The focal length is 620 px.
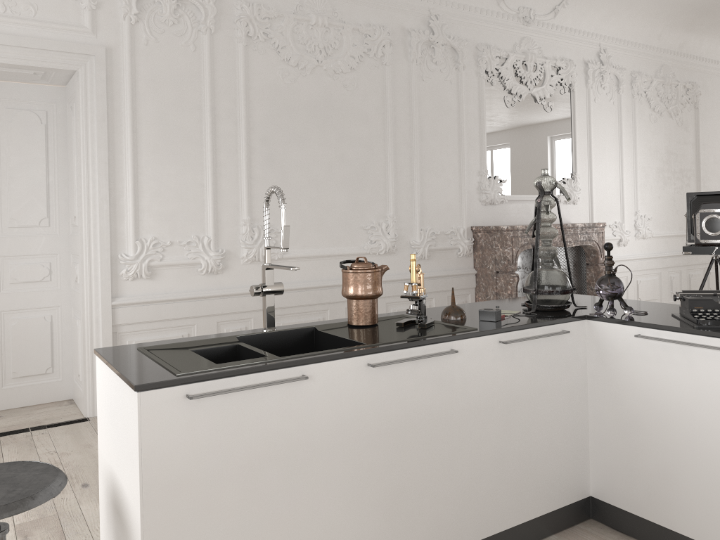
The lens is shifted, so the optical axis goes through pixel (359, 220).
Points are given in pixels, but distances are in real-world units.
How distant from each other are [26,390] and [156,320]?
1117 millimetres

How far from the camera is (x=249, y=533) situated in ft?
6.08

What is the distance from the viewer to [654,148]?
26.2ft

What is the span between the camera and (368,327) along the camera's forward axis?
8.35ft

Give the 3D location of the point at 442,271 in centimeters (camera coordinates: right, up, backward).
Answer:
(80, -50, -603)

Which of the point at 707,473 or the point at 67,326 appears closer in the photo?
the point at 707,473

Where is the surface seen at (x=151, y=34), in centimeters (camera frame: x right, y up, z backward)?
(-154, 138, -460)

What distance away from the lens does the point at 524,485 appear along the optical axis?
2476mm

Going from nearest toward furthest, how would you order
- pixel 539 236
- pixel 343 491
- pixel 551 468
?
pixel 343 491 → pixel 551 468 → pixel 539 236

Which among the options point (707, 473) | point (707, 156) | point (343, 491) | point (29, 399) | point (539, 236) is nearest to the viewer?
point (343, 491)

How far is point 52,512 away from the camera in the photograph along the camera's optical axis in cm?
288

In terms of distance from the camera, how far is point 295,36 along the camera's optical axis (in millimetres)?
5238

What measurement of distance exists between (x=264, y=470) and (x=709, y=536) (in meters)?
1.65

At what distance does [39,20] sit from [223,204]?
5.82 feet

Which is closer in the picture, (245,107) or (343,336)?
(343,336)

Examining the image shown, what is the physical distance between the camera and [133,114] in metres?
4.51

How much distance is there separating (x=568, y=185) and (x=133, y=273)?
4.82 meters

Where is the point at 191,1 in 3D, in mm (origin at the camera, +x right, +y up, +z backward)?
(-1284, 1666, -4738)

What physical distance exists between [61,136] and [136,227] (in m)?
1.00

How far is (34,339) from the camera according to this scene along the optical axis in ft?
15.2

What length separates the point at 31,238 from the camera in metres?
4.65

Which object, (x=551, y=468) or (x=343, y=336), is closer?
(x=343, y=336)

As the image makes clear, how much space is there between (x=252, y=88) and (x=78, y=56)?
4.27 ft
